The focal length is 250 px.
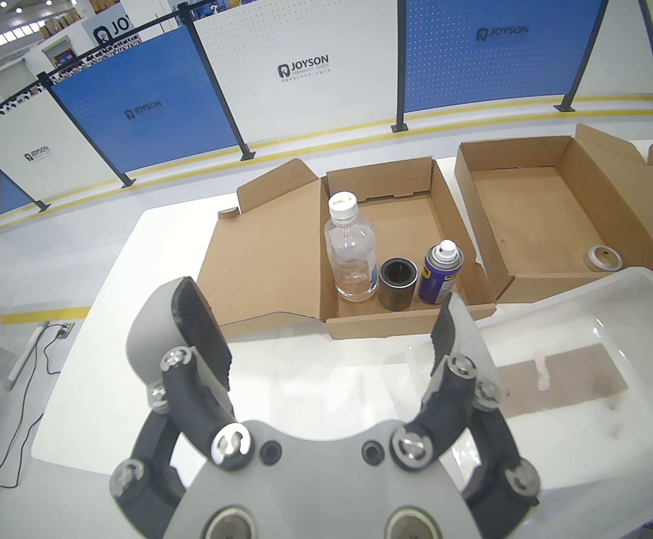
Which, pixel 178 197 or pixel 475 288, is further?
pixel 178 197

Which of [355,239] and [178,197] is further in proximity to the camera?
[178,197]

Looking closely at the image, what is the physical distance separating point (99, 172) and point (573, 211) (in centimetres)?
389.5

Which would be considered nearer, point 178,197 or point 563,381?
point 563,381

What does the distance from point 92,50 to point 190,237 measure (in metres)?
2.521

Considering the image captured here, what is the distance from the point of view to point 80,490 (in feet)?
1.030

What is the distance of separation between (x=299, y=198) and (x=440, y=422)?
0.463 metres

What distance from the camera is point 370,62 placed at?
181.6 centimetres

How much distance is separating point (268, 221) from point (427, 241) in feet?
0.994

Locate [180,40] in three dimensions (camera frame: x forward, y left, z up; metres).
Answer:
(1.686, 1.065, 1.802)

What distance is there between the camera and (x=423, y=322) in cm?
31.1

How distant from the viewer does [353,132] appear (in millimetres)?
2244

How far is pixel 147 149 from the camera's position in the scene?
2.404 metres

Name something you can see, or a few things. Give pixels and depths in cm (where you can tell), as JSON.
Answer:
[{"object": "small silver ring", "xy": [603, 256]}, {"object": "clear bottle", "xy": [351, 255]}, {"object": "blue spray can", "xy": [441, 273], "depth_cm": 29.5}, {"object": "short black tube", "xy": [398, 283], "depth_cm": 31.6}]

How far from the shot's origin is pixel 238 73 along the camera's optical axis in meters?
1.881

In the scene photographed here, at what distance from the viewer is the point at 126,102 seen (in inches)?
79.58

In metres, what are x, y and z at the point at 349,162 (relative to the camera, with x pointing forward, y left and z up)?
(2.035, -0.231, 0.994)

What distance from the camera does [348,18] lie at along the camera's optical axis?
1598 mm
